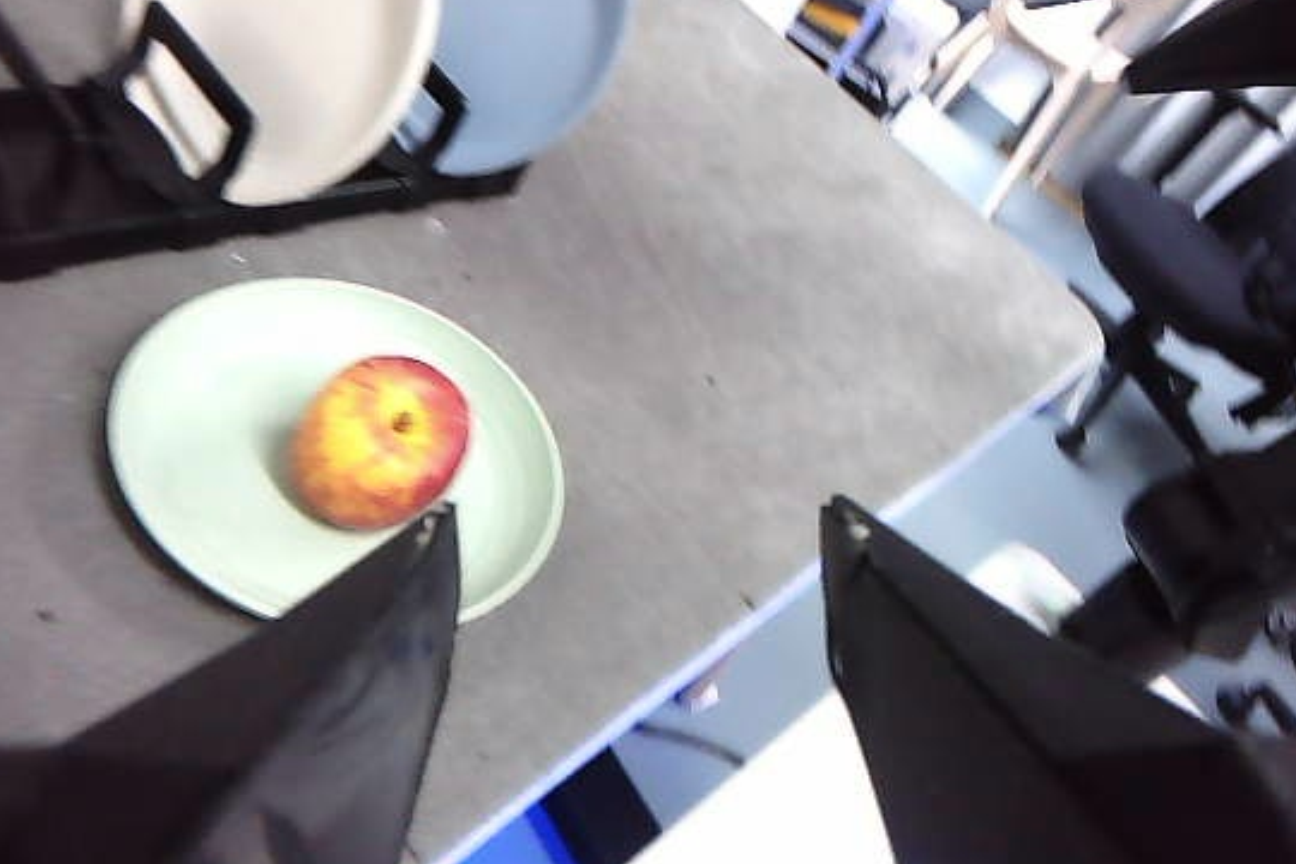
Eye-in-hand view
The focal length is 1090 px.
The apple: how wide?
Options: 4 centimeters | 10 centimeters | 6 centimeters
6 centimeters
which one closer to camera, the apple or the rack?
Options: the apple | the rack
the apple
